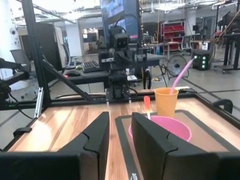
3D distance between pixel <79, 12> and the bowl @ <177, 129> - 5.1 m
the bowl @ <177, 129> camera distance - 0.5 m
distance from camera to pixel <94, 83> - 1.1 m
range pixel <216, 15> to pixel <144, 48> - 5.6 m
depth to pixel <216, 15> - 5.0 m
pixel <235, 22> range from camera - 4.2 m
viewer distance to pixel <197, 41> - 5.1 m
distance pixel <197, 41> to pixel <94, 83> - 4.9 m
